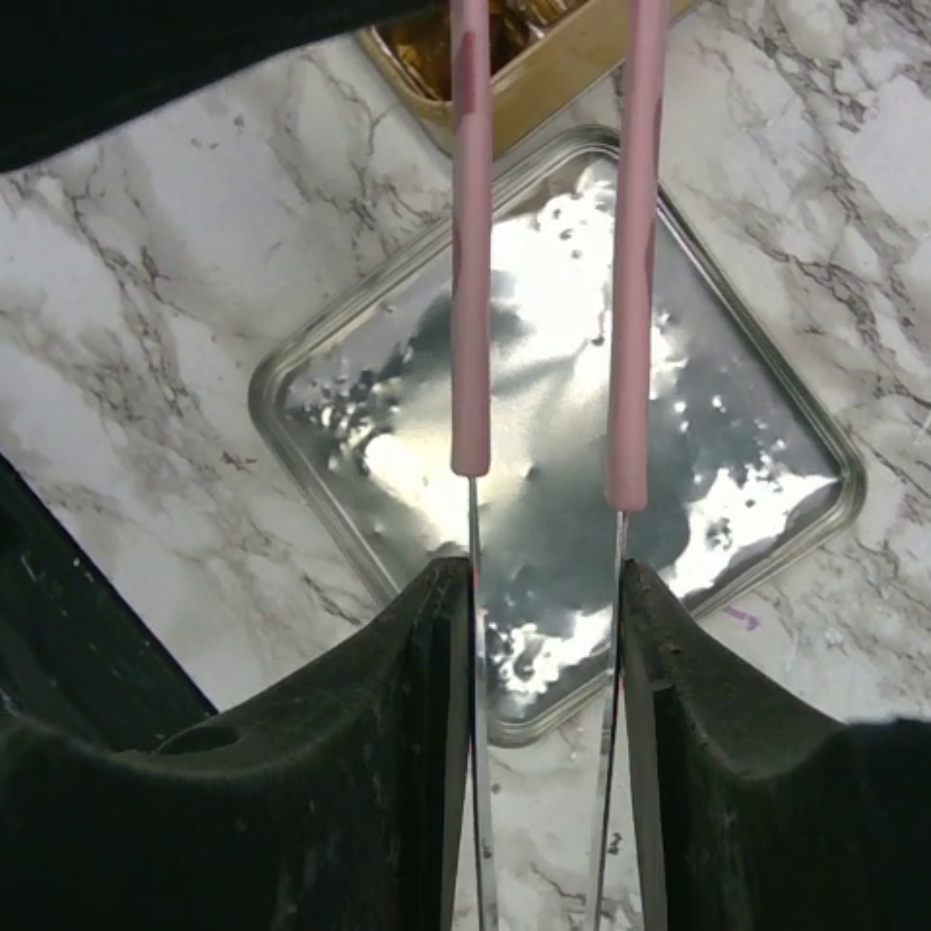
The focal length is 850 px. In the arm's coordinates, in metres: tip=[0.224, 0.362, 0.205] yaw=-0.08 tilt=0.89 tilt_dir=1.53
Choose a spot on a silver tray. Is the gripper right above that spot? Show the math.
Silver tray: pixel (718, 445)
Spot straight below the gripper: (590, 524)
Gap right in the image ≈ 0.051 m
Gap up in the image ≈ 0.031 m
Image right, in the arm's axes = (cos(yaw), sin(yaw)) = (cos(-0.08), sin(-0.08)) = (0.997, -0.080)
Image up, in the arm's axes = (-sin(yaw), cos(yaw)) = (0.080, 0.997)
Move = gap right × image right + gap up × image up = 0.051 × (0.997, -0.080) + 0.031 × (0.080, 0.997) = (0.053, 0.027) m
Goal = tip + move = (0.224, 0.362) + (0.053, 0.027) = (0.277, 0.389) m
Distance to move = √(0.053² + 0.027²) = 0.059 m
Lined up (within 0.02 m)? 0.059 ≥ 0.02, so no
